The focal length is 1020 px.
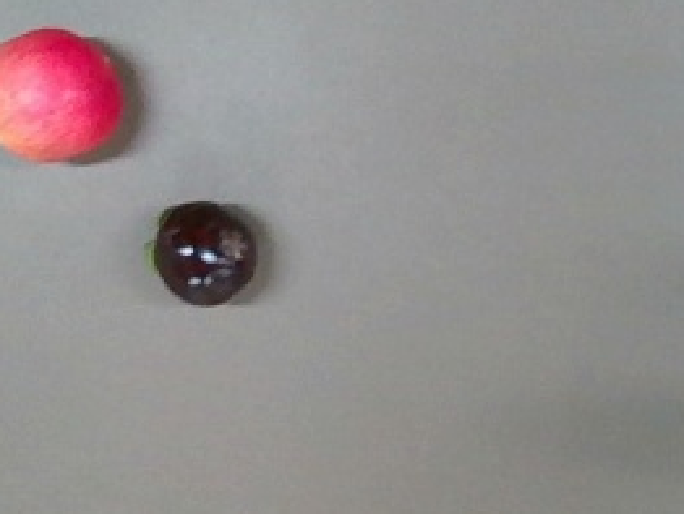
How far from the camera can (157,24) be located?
611mm

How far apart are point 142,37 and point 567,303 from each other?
0.30 metres

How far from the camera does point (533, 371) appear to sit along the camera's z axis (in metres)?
0.61

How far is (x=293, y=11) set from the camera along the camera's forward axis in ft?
1.98

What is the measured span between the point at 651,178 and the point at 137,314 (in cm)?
32.1

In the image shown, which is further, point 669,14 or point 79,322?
point 79,322

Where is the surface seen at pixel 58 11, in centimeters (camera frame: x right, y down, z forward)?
(-17.1, -14.8, 61.6)

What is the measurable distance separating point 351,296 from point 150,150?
0.15 metres

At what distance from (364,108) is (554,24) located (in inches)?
4.73

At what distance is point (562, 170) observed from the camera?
1.958 ft

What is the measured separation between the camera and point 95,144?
585 mm

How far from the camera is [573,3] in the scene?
0.59m

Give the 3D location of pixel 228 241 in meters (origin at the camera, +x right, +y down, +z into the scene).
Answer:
(-0.064, -0.009, 0.571)

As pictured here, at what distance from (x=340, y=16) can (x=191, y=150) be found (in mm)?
119

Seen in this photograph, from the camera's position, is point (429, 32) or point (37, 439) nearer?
point (429, 32)

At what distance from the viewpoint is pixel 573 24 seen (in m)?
0.59

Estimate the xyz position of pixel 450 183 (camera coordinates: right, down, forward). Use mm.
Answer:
(64, -43, 603)

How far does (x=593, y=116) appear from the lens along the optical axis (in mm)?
592

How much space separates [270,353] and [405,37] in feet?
0.68

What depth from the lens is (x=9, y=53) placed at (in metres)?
0.56
